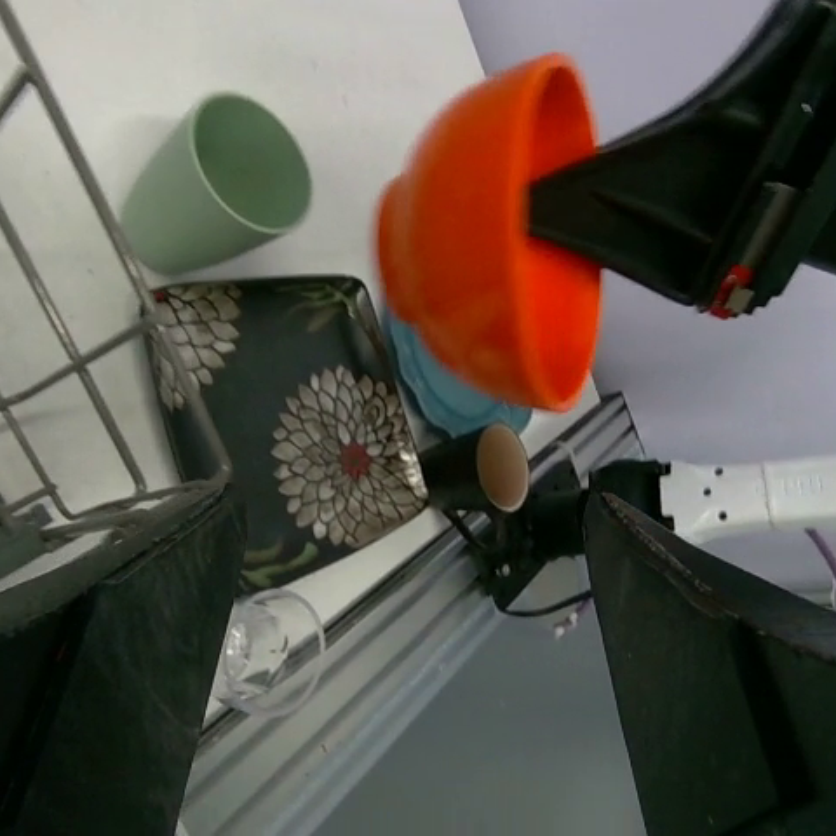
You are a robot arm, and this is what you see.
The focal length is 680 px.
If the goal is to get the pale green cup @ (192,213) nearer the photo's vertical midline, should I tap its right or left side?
left
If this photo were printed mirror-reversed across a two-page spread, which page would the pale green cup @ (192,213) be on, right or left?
right
